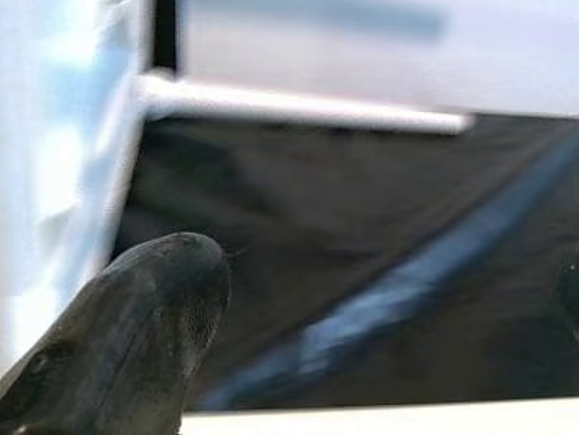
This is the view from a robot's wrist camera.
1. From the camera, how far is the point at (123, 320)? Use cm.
I'd estimate 6.9 cm.
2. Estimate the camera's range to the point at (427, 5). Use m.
Somewhere near 0.806 m.
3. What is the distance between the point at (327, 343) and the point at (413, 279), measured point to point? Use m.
That's roughly 0.100 m.
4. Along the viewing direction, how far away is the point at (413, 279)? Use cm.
Approximately 39.6 cm.
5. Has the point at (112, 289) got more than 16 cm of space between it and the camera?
no
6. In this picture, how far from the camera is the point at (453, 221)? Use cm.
I'd say 48.2 cm.
